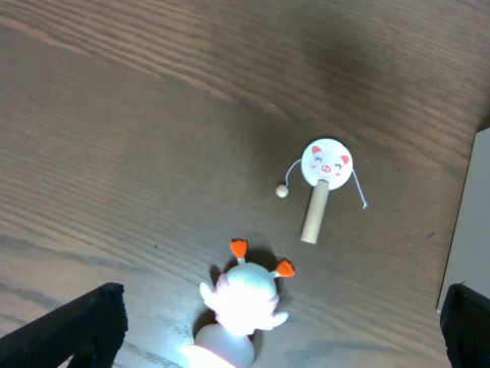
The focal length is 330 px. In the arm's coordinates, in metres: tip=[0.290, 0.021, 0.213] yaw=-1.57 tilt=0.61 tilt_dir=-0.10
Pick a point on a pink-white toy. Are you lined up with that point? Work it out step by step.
Pink-white toy: pixel (243, 296)
Where the gripper would land, going straight down: (260, 256)
Error right in the image ≈ -0.014 m
Error up in the image ≈ -0.030 m
Image right, in the arm's axes = (cos(yaw), sin(yaw)) = (cos(-1.57), sin(-1.57)) = (0.001, -1.000)
Image up, in the arm's axes = (-sin(yaw), cos(yaw)) = (1.000, 0.001)
Move = error right * image right + error up * image up = -0.014 * (0.001, -1.000) + (-0.030) * (1.000, 0.001) = (-0.030, 0.014) m
New position = tip + move = (0.290, 0.021) + (-0.030, 0.014) = (0.260, 0.035) m
Length of the move = sqrt((-0.030)^2 + 0.014^2) = 0.033 m
Lined up (within 0.02 m)? 0.033 >= 0.02, so no
